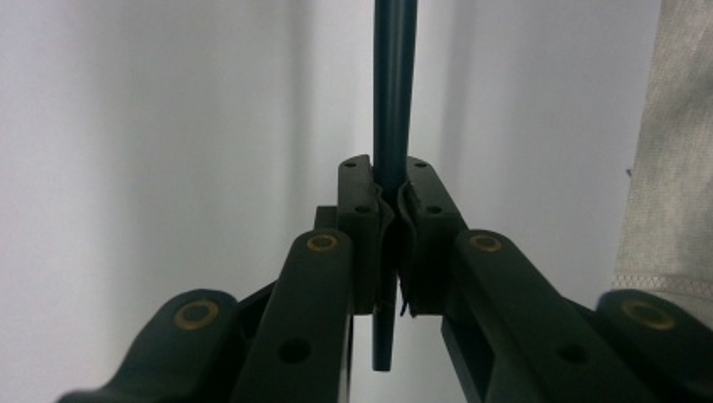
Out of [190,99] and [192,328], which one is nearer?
[192,328]

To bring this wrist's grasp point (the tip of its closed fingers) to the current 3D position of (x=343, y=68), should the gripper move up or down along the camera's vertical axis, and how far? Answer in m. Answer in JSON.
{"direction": "up", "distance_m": 0.049}

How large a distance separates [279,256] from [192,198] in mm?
43

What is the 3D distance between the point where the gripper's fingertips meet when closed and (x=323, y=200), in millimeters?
49

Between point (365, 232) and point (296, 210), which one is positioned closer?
point (365, 232)

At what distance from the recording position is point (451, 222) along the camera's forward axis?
80 millimetres

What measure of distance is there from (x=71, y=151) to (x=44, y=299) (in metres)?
0.064

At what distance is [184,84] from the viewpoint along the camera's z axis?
0.143m

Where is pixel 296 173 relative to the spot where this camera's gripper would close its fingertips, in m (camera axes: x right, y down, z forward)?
(-0.029, -0.007, 0.043)

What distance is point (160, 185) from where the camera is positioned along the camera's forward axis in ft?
0.486

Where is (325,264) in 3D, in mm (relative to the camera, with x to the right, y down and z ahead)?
(-6, 12, 68)

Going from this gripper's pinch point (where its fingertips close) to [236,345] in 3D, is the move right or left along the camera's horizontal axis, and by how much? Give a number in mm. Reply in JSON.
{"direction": "left", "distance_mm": 24}

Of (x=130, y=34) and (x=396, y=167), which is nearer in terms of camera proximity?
(x=396, y=167)

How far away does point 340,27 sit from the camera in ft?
0.469

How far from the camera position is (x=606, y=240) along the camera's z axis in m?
0.162

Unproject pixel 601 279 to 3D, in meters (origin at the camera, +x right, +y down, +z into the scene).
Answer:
(0.111, 0.036, 0.165)

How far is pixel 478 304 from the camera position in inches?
2.54

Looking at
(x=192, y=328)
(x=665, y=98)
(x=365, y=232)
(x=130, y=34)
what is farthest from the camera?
(x=665, y=98)

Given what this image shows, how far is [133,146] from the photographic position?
0.476ft

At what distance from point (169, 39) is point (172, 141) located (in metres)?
0.039

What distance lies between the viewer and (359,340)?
16.3cm

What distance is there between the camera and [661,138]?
177mm

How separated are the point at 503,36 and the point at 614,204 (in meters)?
0.088

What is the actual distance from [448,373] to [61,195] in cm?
18.2

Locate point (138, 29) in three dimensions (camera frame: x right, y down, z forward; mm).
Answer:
(-84, -66, 139)

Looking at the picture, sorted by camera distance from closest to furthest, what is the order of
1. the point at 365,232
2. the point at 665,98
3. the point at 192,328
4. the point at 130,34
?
the point at 192,328 < the point at 365,232 < the point at 130,34 < the point at 665,98

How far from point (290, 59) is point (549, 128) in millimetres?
111
